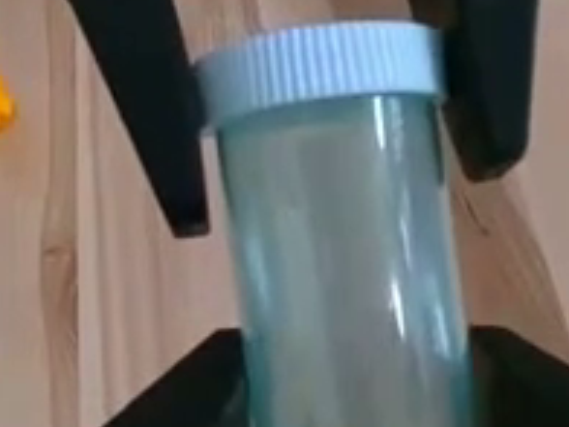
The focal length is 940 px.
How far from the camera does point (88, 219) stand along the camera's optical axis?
381mm

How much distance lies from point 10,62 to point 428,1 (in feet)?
1.174

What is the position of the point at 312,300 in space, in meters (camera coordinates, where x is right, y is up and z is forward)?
(0.003, -0.009, 0.096)

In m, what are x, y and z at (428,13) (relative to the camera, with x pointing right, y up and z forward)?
(0.017, 0.024, 0.112)

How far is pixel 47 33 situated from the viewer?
44.3 cm

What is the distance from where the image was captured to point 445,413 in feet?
0.310

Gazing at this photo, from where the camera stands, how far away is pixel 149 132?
0.103 meters

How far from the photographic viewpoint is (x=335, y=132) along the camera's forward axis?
96 millimetres

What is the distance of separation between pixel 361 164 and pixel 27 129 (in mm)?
340

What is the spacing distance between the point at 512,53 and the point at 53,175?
31.7cm

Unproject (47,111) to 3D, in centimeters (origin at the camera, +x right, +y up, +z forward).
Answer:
(-10.5, 4.5, 41.6)

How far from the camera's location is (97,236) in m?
0.376

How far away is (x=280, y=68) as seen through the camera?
0.316 feet

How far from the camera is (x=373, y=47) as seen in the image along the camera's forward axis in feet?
0.317

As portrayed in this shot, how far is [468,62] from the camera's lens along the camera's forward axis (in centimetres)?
10.3
